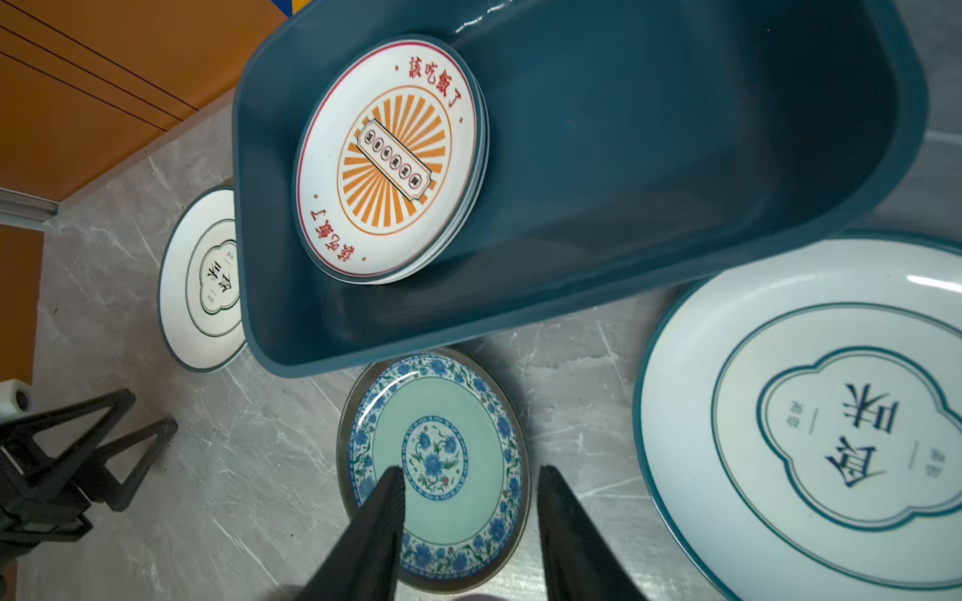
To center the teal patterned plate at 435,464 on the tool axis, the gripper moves 2 cm left and 13 cm down.
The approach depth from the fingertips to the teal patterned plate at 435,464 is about 10 cm.
